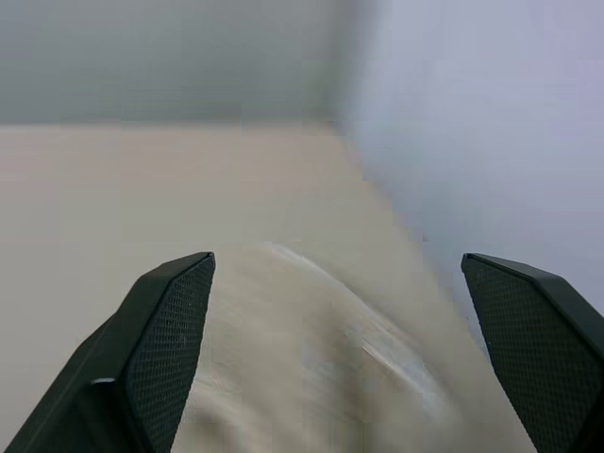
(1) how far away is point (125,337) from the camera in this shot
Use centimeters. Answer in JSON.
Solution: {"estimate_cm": 6.3}
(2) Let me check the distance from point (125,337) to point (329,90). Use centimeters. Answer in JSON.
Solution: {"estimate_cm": 85.3}
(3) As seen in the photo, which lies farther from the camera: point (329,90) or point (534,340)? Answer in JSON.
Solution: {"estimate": "point (329,90)"}
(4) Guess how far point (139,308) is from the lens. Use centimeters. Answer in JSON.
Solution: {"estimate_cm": 6.9}
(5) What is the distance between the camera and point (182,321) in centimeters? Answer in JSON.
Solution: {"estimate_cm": 8.1}
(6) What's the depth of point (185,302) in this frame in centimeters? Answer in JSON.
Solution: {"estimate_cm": 8.3}
